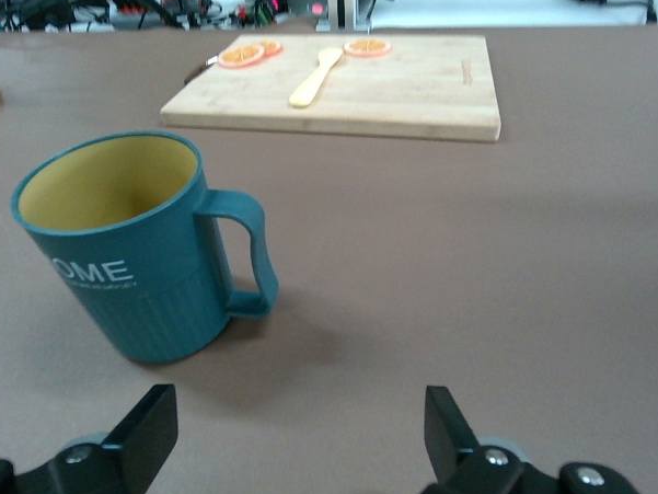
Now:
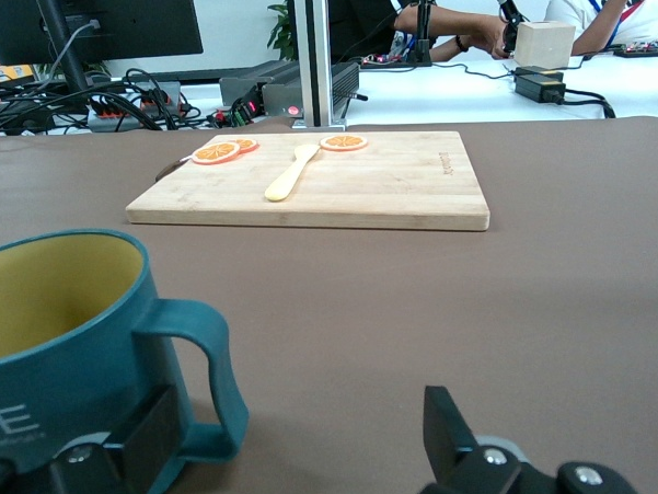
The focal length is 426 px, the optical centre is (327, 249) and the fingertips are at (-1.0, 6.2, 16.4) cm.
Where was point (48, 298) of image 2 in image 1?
[119, 188]
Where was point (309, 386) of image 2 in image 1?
[327, 268]
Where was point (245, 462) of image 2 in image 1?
[276, 320]
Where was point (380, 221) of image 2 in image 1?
[397, 130]
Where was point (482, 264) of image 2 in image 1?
[487, 173]
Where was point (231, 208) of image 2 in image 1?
[258, 113]
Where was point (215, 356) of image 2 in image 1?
[255, 234]
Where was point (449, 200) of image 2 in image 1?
[464, 111]
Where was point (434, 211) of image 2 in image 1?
[448, 122]
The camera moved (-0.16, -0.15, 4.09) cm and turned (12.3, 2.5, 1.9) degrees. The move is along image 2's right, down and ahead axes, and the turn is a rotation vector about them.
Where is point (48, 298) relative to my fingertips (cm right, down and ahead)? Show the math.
In image 1: (119, 188)
Lens distortion: small
With the camera's turn undone = (119, 188) rotated by (-12.3, -2.5, -1.9) degrees = (96, 287)
Shift in x = 96 - 48 = 48 px
Pixels from centre = 96 - 327 = -231 px
Depth = (focal length * move right - pixels from centre * move ahead) / shift = (426 * (-0.16) - (-231) * 4.09) / 48 = (-68.16 - (-944.79)) / 48 = 876.63 / 48 = 18.3 cm
Right of the camera = (x - centre x) * depth / focal length = (48 - 327) * 18.3 / 426 = -12.0 cm
Down from the camera = (y - centre y) * depth / focal length = (298 - 249) * 18.3 / 426 = 2.1 cm
From the fingertips = (right, down, depth) - fingertips = (-12.0, 2.1, 18.3) - (-1.0, 6.2, 16.4) = (-11.0, -4.1, 1.9) cm
Between the fingers? no
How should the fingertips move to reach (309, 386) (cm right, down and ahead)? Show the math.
In image 1: (327, 268)
Lens distortion: small
With the camera's turn undone = (327, 268) rotated by (-12.3, -2.5, -1.9) degrees = (310, 362)
Shift in y = 362 - 386 = -24 px
Pixels from centre = 362 - 249 = 113 px
Depth = (focal length * move down - pixels from centre * move ahead) / shift = (426 * (-0.15) - 113 * 4.09) / (-24) = (-63.9 - 462.17) / (-24) = -526.07 / (-24) = 21.9 cm
Right of the camera = (x - centre x) * depth / focal length = (309 - 327) * 21.9 / 426 = -0.9 cm
Down from the camera = (y - centre y) * depth / focal length = (386 - 249) * 21.9 / 426 = 7.0 cm
From the fingertips = (right, down, depth) - fingertips = (-0.9, 7.0, 21.9) - (-1.0, 6.2, 16.4) = (0.1, 0.8, 5.5) cm
Between the fingers? no
